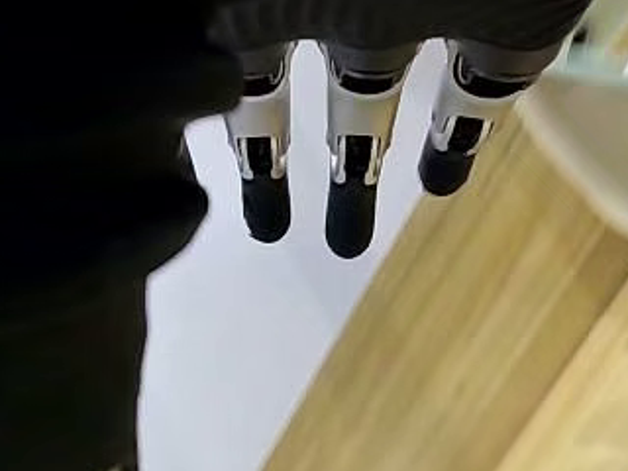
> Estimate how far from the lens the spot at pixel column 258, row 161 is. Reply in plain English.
I'd estimate 0.158 m.
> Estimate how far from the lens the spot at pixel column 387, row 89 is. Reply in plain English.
I'd estimate 0.138 m.
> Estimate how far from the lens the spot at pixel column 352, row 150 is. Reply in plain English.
I'd estimate 0.159 m.
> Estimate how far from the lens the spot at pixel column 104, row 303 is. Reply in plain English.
I'd estimate 0.055 m.
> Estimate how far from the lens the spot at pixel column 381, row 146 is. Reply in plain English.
I'd estimate 0.160 m.
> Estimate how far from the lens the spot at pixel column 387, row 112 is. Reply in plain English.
I'd estimate 0.147 m.
